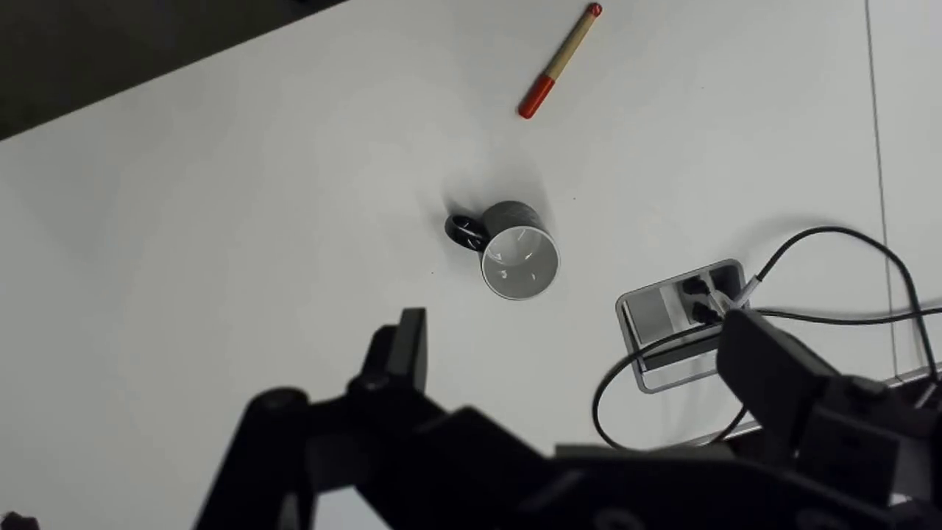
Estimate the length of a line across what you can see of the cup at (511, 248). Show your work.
True size: about 11.4 cm
Opposite edges: (483, 213), (544, 289)
Size in the image = sqrt((544 - 483)^2 + (289 - 213)^2) = 97 px
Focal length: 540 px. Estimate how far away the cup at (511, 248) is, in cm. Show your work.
Distance from the camera = focal length * true size / size in the image = 540 * 11.4 / 97 = 63.5 cm
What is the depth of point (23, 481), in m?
0.754
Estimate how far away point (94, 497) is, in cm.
76.8
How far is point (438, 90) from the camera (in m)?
0.585
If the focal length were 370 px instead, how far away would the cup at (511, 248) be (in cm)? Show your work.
Distance from the camera = focal length * true size / size in the image = 370 * 11.4 / 97 = 43.5 cm
